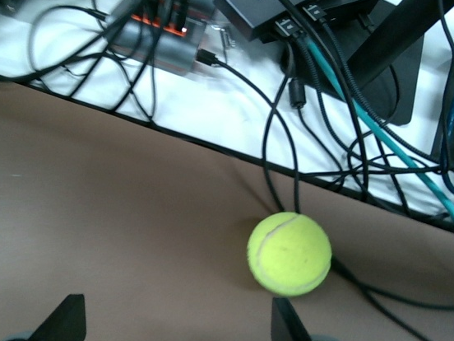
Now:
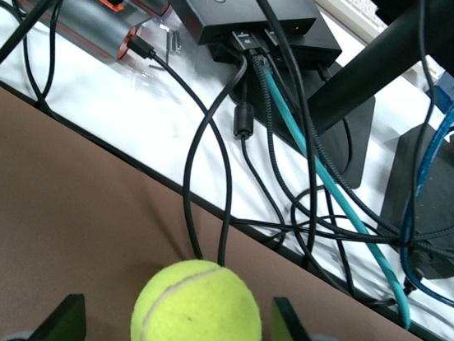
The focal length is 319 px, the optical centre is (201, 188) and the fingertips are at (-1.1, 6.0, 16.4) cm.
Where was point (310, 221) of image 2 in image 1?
[363, 164]
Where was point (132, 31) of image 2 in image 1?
[198, 48]
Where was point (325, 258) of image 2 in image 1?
[381, 189]
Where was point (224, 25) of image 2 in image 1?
[268, 20]
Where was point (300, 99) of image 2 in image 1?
[341, 63]
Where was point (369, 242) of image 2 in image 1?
[417, 172]
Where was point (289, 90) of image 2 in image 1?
[331, 54]
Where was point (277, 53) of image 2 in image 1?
[317, 24]
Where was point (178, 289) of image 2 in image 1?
[274, 233]
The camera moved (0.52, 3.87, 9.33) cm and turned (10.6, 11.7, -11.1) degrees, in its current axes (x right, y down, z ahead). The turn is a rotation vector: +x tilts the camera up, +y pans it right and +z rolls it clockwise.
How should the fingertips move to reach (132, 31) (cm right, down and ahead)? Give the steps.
Same point in image 1: (198, 48)
Lens distortion: small
Corrected for the turn = (198, 48) rotated by (-10.6, -11.7, 11.1) degrees = (155, 108)
Shift in y = 108 − 31 = 77 px
Pixels from centre = 108 − 188 = -80 px
Depth = (focal length × move down − pixels from centre × move ahead) / shift = (319 × 3.87 − (-80) × 9.33) / 77 = (1234.53 − (-746.4)) / 77 = 1980.93 / 77 = 25.7 cm
Right of the camera = (x − centre x) × depth / focal length = (132 − 201) × 25.7 / 319 = -5.6 cm
Down from the camera = (y − centre y) × depth / focal length = (31 − 188) × 25.7 / 319 = -12.6 cm
Offset = (right, down, depth) − fingertips = (-5.6, -12.6, 25.7) − (-1.1, 6.0, 16.4) = (-4.5, -18.6, 9.3) cm
Between the fingers? no
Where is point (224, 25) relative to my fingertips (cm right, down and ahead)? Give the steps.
Same point in image 1: (268, 20)
Lens distortion: small
Corrected for the turn = (268, 20) rotated by (-10.6, -11.7, 11.1) degrees = (222, 101)
Shift in y = 101 − 25 = 76 px
Pixels from centre = 101 − 188 = -87 px
Depth = (focal length × move down − pixels from centre × move ahead) / shift = (319 × 3.87 − (-87) × 9.33) / 76 = (1234.53 − (-811.71)) / 76 = 2046.24 / 76 = 26.9 cm
Right of the camera = (x − centre x) × depth / focal length = (224 − 201) × 26.9 / 319 = 1.9 cm
Down from the camera = (y − centre y) × depth / focal length = (25 − 188) × 26.9 / 319 = -13.7 cm
Offset = (right, down, depth) − fingertips = (1.9, -13.7, 26.9) − (-1.1, 6.0, 16.4) = (3.0, -19.7, 10.5) cm
Between the fingers? no
